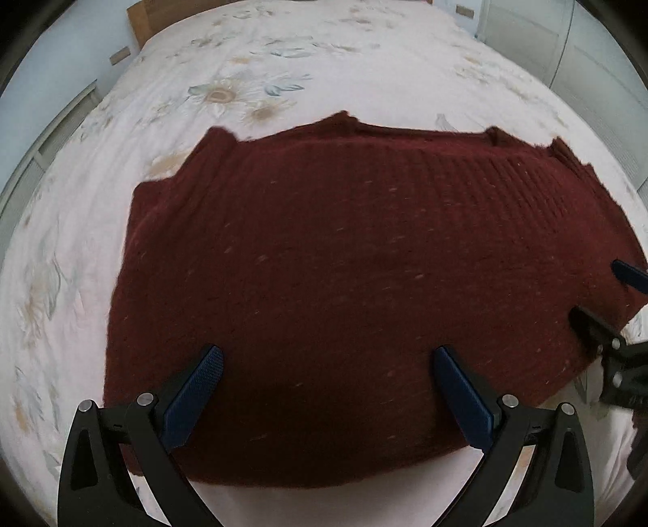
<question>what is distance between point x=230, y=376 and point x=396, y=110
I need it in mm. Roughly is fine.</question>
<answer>264</answer>
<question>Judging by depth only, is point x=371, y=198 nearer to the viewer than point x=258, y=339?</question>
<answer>No</answer>
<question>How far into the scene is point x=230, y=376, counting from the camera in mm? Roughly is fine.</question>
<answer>101</answer>
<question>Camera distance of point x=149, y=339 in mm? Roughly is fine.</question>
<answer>107</answer>
